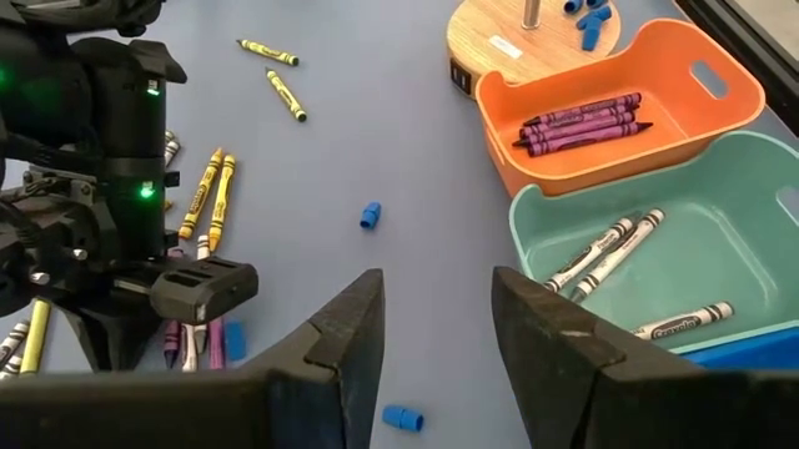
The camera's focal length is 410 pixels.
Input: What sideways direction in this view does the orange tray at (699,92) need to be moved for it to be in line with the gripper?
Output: left
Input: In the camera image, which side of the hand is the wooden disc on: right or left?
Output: right
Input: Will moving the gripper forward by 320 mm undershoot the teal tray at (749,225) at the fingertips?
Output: no
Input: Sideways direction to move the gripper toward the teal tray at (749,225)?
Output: right
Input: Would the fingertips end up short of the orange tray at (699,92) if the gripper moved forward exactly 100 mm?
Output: yes
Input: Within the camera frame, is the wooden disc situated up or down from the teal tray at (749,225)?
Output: up
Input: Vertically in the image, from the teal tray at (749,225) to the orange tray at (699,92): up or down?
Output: up
